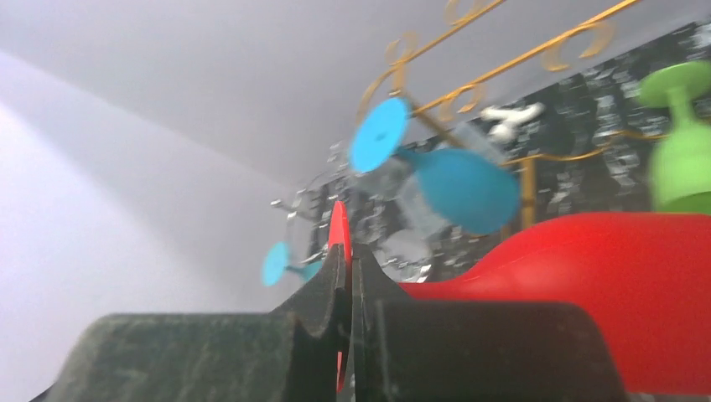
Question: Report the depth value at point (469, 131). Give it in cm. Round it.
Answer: 66 cm.

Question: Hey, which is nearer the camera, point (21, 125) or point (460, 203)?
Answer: Point (460, 203).

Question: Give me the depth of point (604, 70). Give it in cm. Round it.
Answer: 55 cm.

